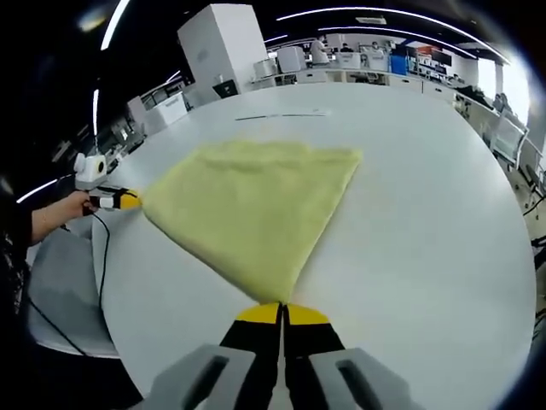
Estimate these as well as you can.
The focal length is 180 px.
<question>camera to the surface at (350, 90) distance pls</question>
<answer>That's 53 centimetres.</answer>
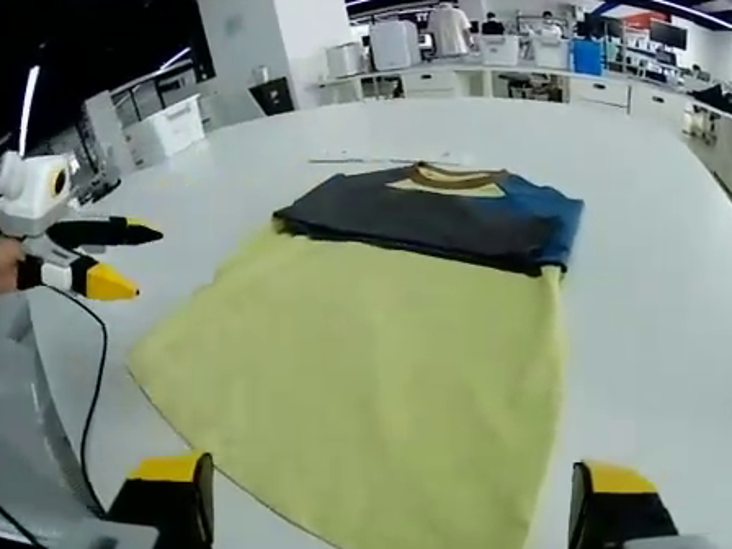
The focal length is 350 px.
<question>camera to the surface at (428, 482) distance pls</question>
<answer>That's 15 centimetres.</answer>
